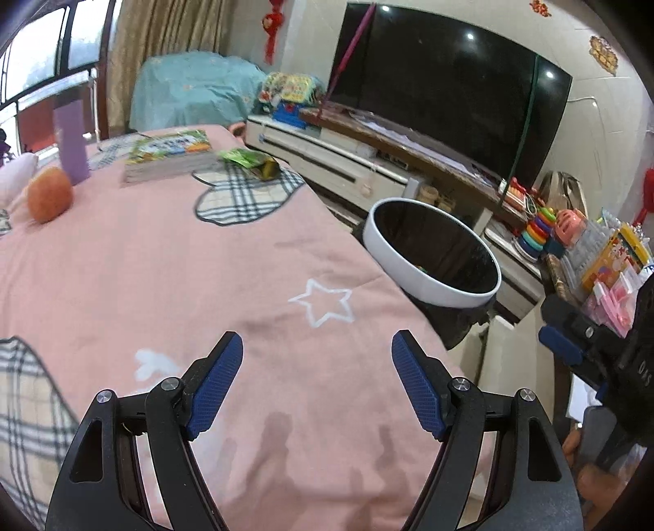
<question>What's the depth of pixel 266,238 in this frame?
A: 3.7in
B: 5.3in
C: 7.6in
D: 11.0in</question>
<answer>D</answer>
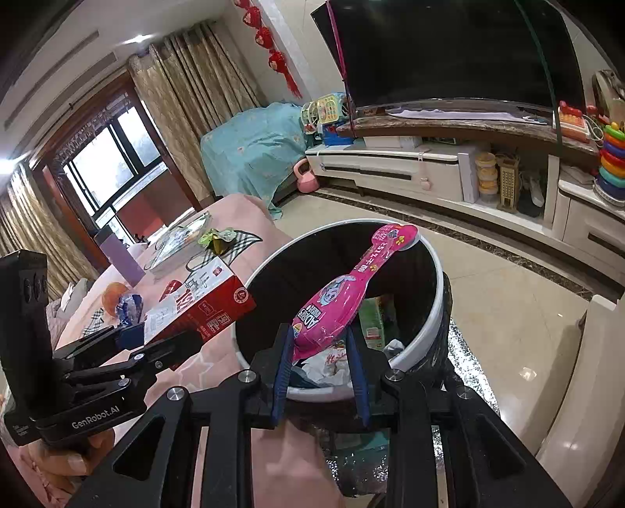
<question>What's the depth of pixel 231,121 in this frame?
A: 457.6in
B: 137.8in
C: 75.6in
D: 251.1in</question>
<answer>C</answer>
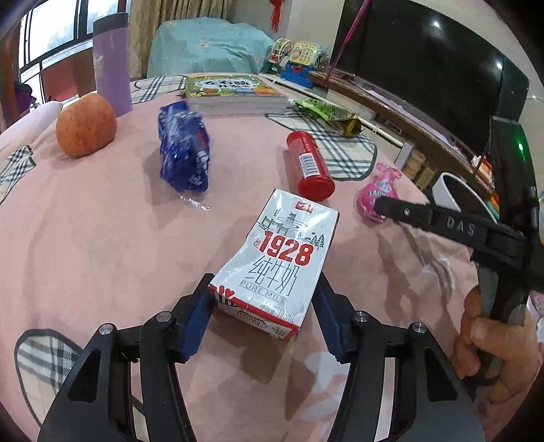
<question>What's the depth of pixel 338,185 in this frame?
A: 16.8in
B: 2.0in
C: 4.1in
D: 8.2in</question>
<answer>D</answer>
